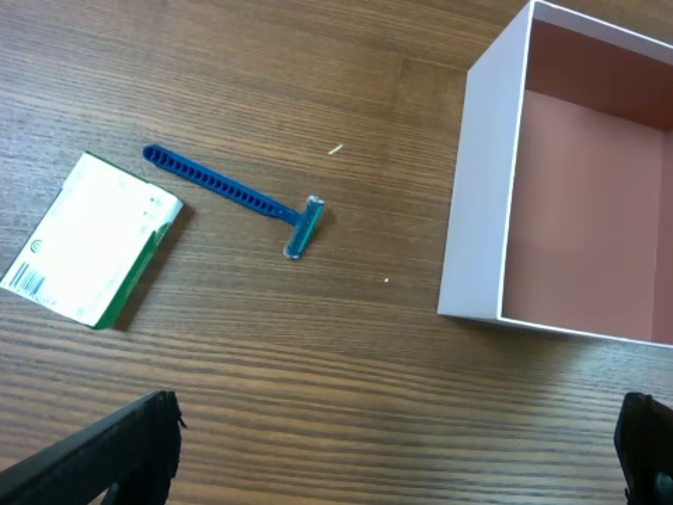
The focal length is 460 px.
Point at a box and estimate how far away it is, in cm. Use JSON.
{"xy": [610, 212], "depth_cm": 37.2}
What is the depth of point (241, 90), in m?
0.307
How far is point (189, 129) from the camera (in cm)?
29.6
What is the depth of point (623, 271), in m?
0.369
